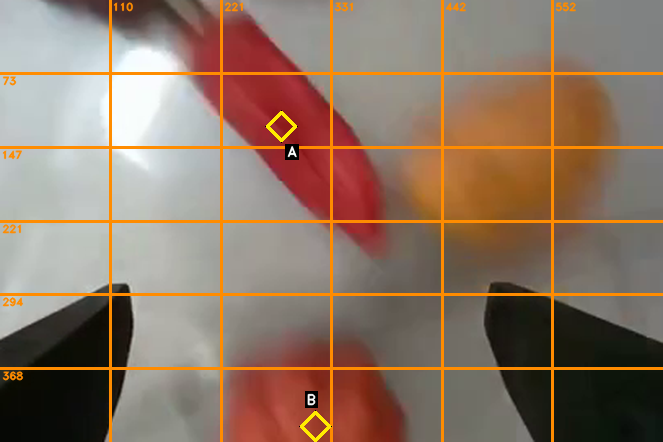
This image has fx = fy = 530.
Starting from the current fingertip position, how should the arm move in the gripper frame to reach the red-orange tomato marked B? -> 0.012 meters to the right; 0.101 meters down; 0.081 meters forward
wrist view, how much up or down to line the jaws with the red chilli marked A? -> 0.014 meters up
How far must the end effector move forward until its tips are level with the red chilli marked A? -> 0.138 meters
